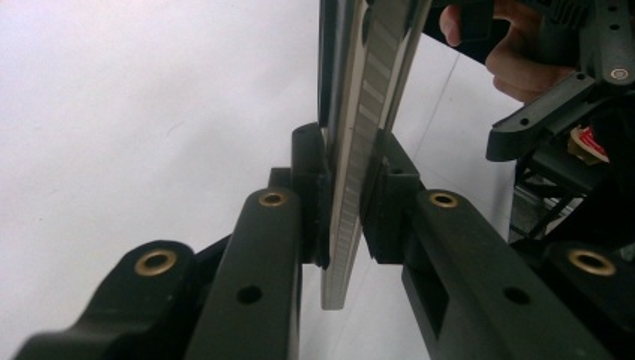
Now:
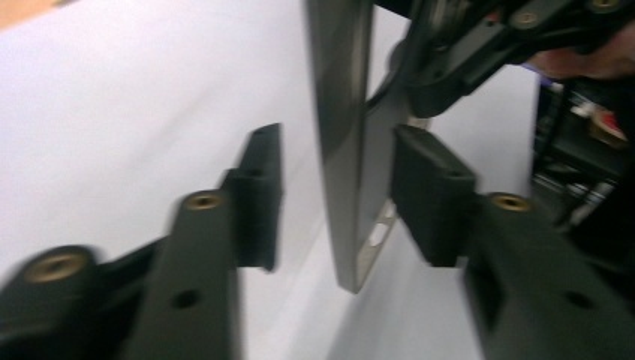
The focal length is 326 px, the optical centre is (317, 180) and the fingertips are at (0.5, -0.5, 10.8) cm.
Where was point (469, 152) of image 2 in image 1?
[460, 160]
